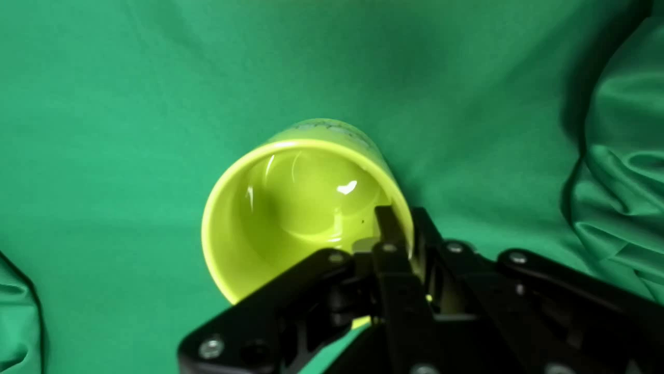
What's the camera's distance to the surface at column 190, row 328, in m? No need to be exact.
Approximately 0.28 metres.
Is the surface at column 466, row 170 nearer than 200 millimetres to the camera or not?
No.
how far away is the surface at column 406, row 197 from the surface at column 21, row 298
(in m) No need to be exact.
Approximately 0.27 metres.
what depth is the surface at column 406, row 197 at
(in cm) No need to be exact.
Approximately 25 centimetres.
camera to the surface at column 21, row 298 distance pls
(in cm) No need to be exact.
Approximately 27 centimetres.
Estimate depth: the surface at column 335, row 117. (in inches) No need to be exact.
Approximately 9 inches.
